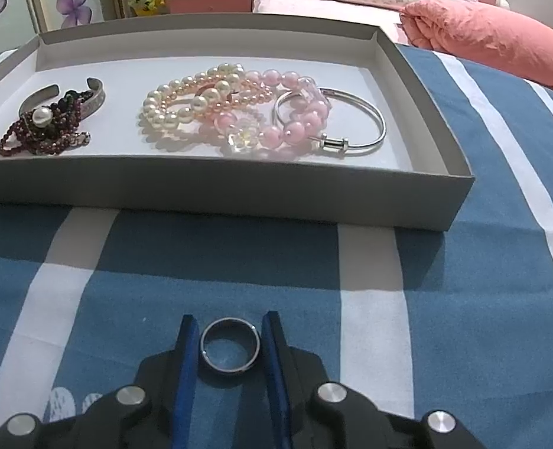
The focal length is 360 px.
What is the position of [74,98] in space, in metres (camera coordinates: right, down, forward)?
(-0.141, -0.093, 0.219)

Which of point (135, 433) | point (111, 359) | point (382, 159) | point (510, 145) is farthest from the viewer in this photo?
point (510, 145)

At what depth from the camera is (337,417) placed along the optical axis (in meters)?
0.07

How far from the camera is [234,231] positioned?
0.526ft

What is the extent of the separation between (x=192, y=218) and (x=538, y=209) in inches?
8.27

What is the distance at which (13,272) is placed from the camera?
136 mm

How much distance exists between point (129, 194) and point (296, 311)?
0.295 ft

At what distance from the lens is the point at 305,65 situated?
0.912ft

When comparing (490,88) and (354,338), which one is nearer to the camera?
(354,338)

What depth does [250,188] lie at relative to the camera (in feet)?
0.49

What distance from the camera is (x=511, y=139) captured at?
0.789ft

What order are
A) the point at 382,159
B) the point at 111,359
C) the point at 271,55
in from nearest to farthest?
the point at 111,359, the point at 382,159, the point at 271,55

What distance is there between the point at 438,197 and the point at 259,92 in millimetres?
127

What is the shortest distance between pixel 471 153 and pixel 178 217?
192 millimetres

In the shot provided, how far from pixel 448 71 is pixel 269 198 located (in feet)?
0.92

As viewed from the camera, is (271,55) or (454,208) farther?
(271,55)

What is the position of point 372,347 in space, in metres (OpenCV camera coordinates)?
(0.037, 0.045, 0.128)

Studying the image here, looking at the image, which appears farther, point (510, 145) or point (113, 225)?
point (510, 145)

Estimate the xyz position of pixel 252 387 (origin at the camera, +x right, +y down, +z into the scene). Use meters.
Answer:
(-0.007, 0.056, 0.115)

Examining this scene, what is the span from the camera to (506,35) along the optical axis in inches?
34.59

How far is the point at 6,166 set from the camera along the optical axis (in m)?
0.14

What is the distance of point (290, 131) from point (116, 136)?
106mm

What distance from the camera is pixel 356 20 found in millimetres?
1304
